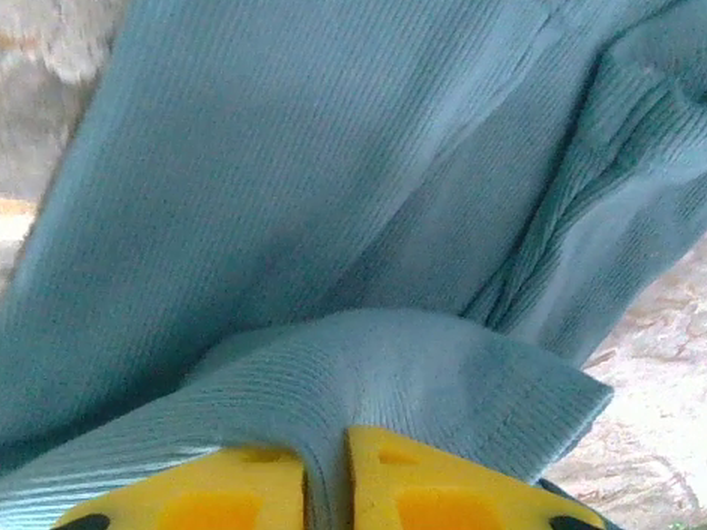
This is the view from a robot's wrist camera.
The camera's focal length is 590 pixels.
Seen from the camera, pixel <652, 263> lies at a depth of 20.4 cm.
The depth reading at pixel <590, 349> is 22.1 cm.
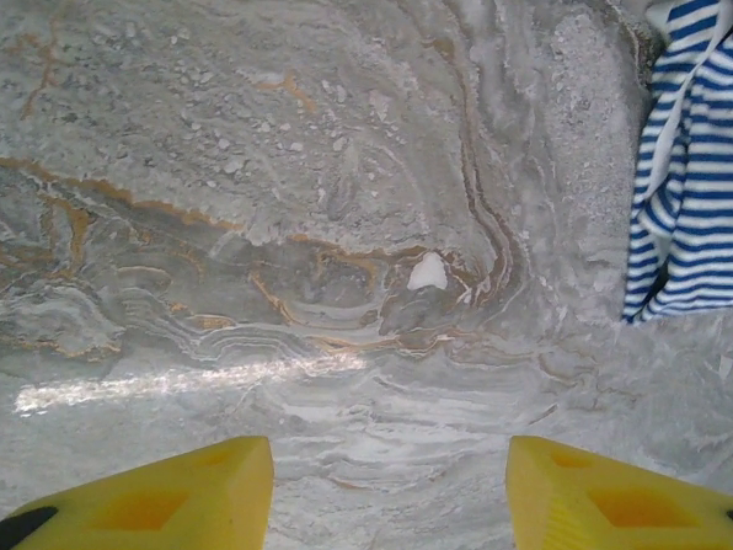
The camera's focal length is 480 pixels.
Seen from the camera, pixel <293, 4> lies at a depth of 15.1 cm.
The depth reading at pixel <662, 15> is 22.8 cm.
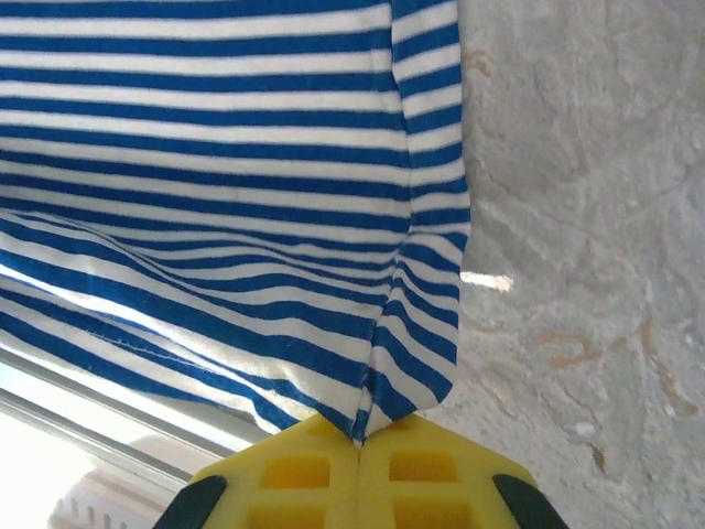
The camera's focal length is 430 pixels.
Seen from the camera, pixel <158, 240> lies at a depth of 14.3 cm.
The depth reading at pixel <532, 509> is 5.5 cm.
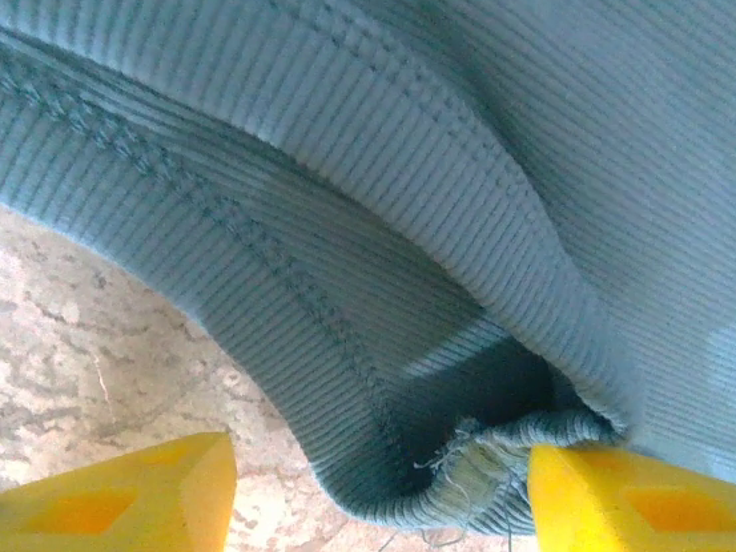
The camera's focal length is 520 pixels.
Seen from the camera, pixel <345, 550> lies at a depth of 11.7 cm.
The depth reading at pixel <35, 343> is 8.2 cm.
